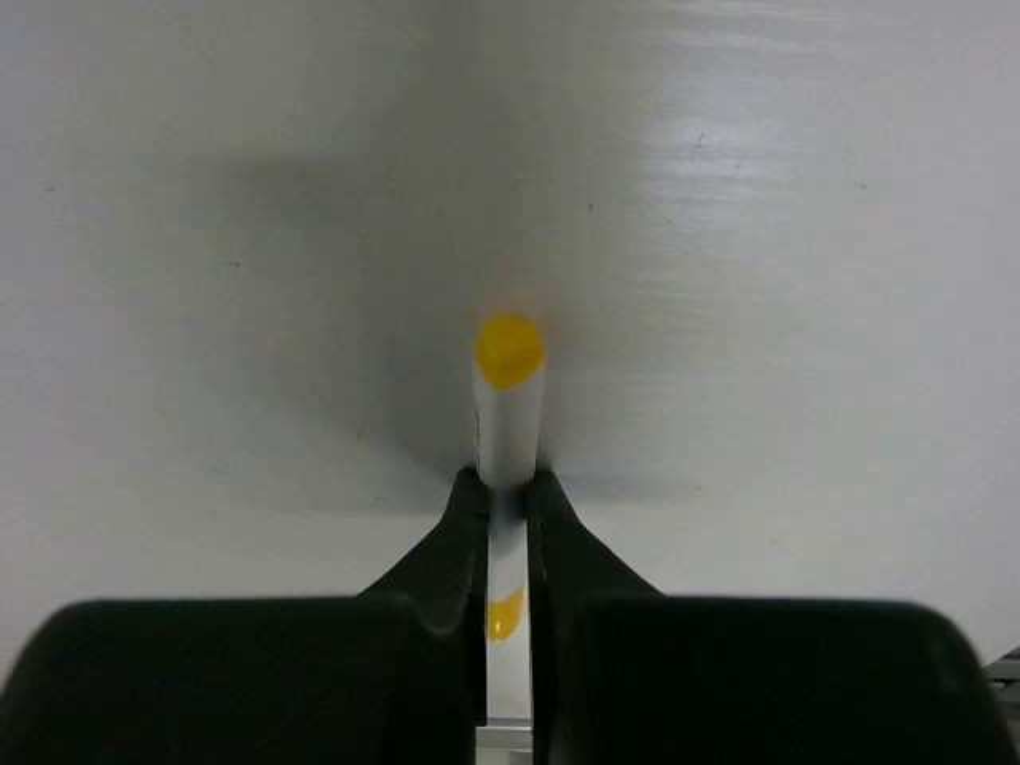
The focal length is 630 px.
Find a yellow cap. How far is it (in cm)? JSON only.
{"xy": [507, 346], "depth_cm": 10.9}
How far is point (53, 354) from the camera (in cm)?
11.7
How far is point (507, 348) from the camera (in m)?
0.109
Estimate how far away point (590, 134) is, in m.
0.085
